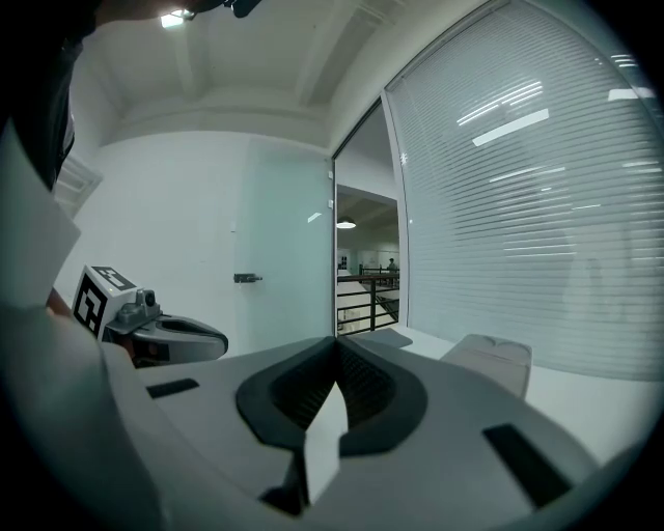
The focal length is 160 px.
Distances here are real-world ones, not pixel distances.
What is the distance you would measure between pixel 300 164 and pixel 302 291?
4.096 feet

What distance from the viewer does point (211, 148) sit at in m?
1.05

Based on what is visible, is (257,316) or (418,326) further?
(257,316)

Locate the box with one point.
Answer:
[488,363]

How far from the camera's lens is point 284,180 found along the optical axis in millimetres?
1331

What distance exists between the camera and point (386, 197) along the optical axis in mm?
2162

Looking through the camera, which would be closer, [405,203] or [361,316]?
[405,203]

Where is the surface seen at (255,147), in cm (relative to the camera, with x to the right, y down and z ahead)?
(-77.3, -110.9, 121.9)

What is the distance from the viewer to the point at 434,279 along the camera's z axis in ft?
1.90

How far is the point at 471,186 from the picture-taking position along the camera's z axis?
1.367 feet

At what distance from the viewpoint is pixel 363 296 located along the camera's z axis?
2.28 m

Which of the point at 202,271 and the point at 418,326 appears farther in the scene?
the point at 202,271

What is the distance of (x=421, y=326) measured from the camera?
0.61 meters

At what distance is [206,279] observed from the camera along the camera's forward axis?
3.491 ft

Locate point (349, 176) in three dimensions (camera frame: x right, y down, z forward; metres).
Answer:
(0.177, -1.106, 1.876)

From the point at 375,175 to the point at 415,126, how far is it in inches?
63.42

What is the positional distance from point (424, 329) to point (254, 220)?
1.40 meters

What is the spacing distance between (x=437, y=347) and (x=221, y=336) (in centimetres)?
61.9
